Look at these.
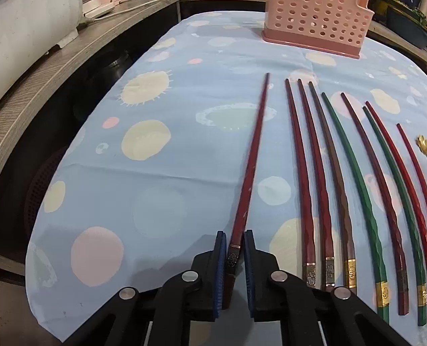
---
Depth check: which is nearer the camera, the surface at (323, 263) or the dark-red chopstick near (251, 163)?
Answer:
surface at (323, 263)
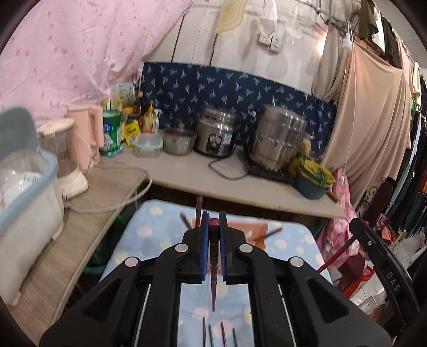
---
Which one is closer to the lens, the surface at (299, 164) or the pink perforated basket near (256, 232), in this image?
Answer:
pink perforated basket near (256, 232)
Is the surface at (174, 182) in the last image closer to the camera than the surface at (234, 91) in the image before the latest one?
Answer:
No.
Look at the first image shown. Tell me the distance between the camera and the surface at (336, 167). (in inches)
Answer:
5.8
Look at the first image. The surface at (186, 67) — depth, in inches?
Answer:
9.6
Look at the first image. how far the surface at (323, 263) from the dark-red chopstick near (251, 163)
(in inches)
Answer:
3.6
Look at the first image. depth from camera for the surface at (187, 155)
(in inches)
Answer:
6.6
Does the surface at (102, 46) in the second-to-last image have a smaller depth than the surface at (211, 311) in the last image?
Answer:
Yes.
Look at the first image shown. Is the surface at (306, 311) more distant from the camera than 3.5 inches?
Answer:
No.
